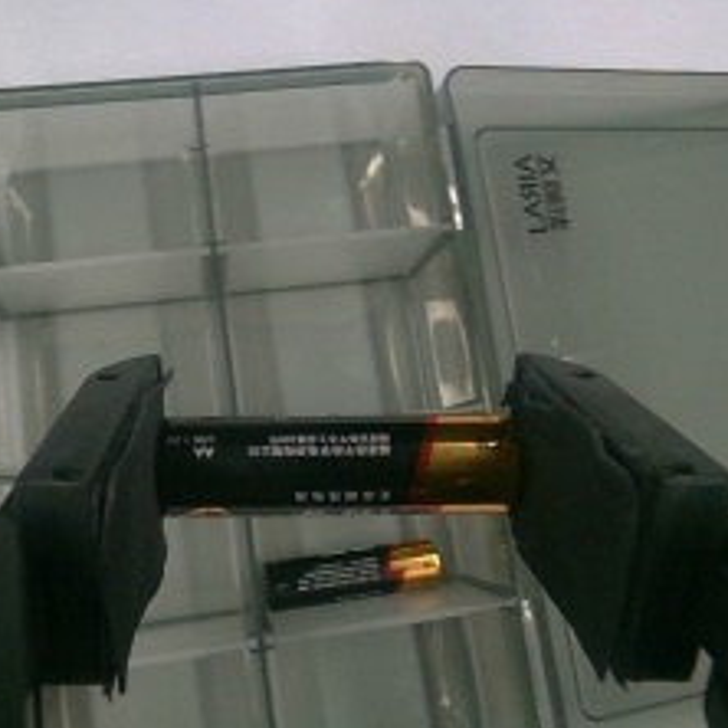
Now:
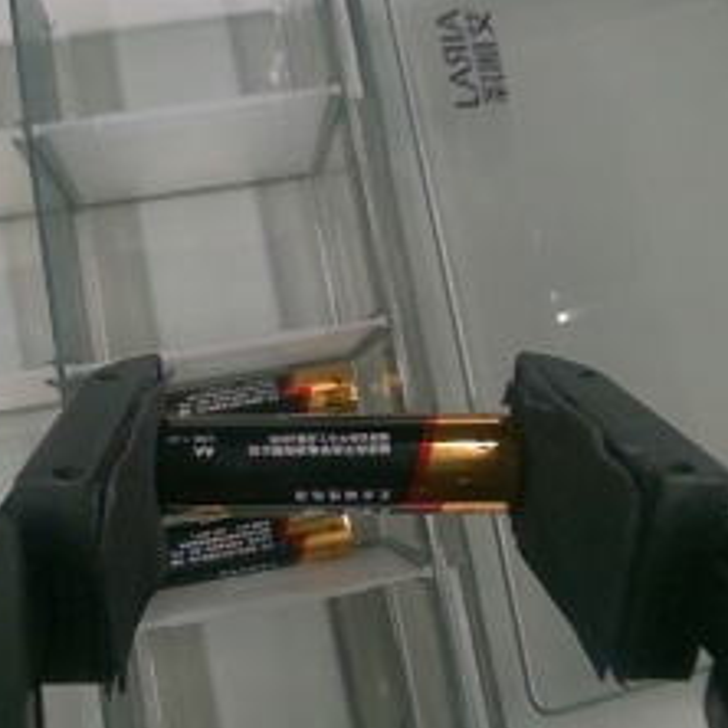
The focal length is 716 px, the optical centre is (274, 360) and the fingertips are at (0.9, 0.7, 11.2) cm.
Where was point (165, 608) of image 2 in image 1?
[291, 627]
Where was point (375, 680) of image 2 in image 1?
[450, 691]
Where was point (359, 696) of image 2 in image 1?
[436, 704]
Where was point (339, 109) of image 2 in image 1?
[447, 240]
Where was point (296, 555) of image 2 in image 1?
[396, 585]
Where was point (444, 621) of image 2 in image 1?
[523, 643]
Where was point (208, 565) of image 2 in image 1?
[327, 591]
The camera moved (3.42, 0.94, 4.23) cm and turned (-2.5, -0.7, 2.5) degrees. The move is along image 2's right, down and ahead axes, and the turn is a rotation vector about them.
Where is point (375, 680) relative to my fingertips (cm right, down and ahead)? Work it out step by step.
Same point in image 1: (450, 691)
Lens distortion: small
Corrected for the turn = (450, 691) rotated by (2.5, 0.7, -2.5) degrees = (469, 647)
Shift in x = 469 - 375 = 94 px
Pixels from centre = 469 - 274 = 195 px
Depth = (focal length * move right - pixels from centre * move ahead) / shift = (716 * 3.42 - 195 * 4.23) / 94 = (2448.72 - 824.85) / 94 = 1623.87 / 94 = 17.3 cm
Right of the camera = (x - centre x) * depth / focal length = (375 - 274) * 17.3 / 716 = 2.4 cm
Down from the camera = (y - centre y) * depth / focal length = (680 - 360) * 17.3 / 716 = 7.7 cm
From the fingertips = (right, down, depth) - fingertips = (2.4, 7.7, 17.3) - (0.9, 0.7, 11.2) = (1.5, 7.0, 6.1) cm
Between the fingers? no
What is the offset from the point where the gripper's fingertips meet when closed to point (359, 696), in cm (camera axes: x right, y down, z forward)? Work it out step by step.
Same point in image 1: (436, 704)
Lens distortion: small
Corrected for the turn = (436, 704) rotated by (2.5, 0.7, -2.5) degrees = (456, 660)
Shift in x = 456 - 359 = 97 px
Pixels from centre = 456 - 274 = 182 px
Depth = (focal length * move right - pixels from centre * move ahead) / shift = (716 * 3.42 - 182 * 4.23) / 97 = (2448.72 - 769.86) / 97 = 1678.86 / 97 = 17.3 cm
Right of the camera = (x - centre x) * depth / focal length = (359 - 274) * 17.3 / 716 = 2.1 cm
Down from the camera = (y - centre y) * depth / focal length = (696 - 360) * 17.3 / 716 = 8.1 cm
From the fingertips = (right, down, depth) - fingertips = (2.1, 8.1, 17.3) - (0.9, 0.7, 11.2) = (1.2, 7.4, 6.1) cm
Between the fingers? no
